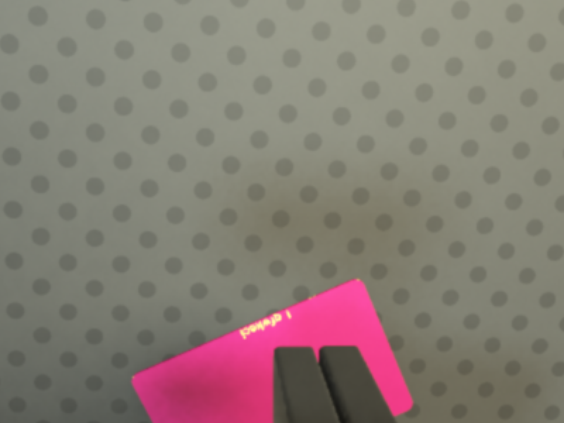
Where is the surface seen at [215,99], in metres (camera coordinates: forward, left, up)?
(0.187, 0.021, 0.035)

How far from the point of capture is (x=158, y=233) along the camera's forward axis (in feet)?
0.642

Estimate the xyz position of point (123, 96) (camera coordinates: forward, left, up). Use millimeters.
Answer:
(183, 49, 36)

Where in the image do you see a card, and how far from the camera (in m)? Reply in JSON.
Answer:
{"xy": [237, 381], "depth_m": 0.212}

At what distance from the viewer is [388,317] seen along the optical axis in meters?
0.214

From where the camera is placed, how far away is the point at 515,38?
19.5 centimetres

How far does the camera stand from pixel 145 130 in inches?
7.34

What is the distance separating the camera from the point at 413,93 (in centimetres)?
19.5

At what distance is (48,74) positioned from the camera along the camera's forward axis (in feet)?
0.584

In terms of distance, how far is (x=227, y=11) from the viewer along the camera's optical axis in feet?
0.593

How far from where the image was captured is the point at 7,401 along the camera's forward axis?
0.667 ft
